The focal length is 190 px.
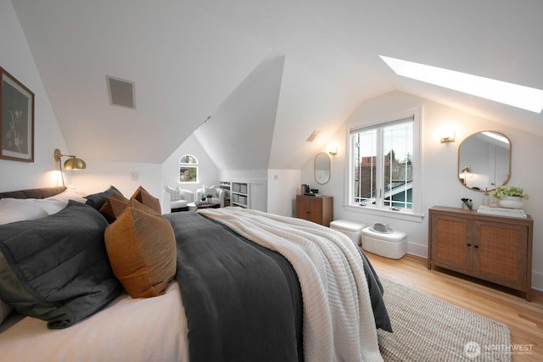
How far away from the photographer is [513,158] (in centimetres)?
225

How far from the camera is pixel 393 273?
2.43 metres

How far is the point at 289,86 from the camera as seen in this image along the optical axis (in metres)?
2.79

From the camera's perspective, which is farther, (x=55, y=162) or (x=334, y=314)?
(x=55, y=162)

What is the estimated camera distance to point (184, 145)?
657 centimetres

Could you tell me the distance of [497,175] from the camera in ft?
7.73

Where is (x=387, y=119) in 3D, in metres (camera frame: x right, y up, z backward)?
(1.96, 1.05, -3.24)

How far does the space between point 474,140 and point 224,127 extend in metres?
4.25

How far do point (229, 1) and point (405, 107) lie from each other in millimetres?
2898

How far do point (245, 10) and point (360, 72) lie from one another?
170cm

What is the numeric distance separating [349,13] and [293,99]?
158 cm

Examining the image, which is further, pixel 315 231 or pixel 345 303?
pixel 315 231

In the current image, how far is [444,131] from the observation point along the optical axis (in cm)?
271

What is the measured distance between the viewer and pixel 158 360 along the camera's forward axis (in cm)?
66

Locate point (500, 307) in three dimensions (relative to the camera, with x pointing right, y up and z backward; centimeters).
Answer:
(216, -119, -180)

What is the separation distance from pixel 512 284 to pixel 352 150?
265 cm

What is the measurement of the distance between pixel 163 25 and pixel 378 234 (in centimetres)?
372

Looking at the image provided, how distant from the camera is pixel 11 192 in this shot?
1.28 meters

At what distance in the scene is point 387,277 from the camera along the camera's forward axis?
2314mm

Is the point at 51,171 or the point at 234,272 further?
the point at 51,171

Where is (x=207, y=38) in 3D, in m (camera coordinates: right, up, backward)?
(-0.67, 1.50, -2.01)

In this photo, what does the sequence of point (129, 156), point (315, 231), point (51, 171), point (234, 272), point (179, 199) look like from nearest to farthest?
point (234, 272) < point (315, 231) < point (51, 171) < point (129, 156) < point (179, 199)

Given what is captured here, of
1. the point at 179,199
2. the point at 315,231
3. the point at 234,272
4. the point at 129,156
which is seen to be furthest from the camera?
the point at 179,199
